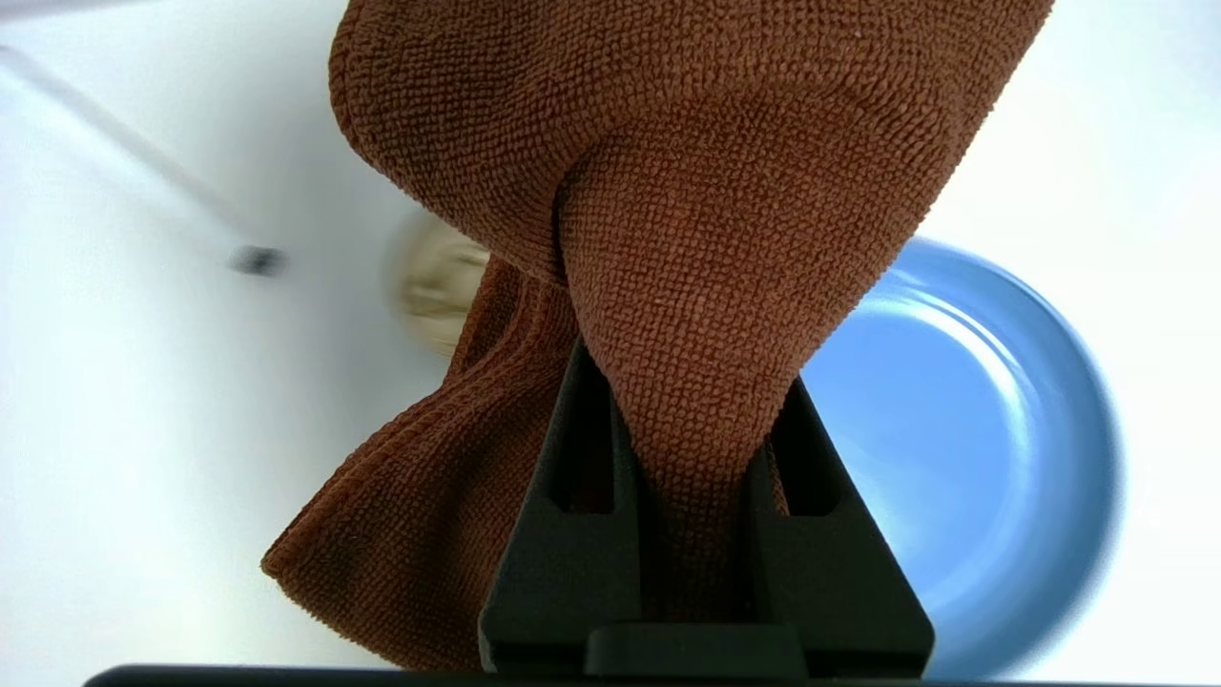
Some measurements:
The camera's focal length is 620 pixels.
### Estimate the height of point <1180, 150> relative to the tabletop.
Point <1180, 150> is 0 cm above the tabletop.

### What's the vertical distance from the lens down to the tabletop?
The lens's height over the tabletop is 29 cm.

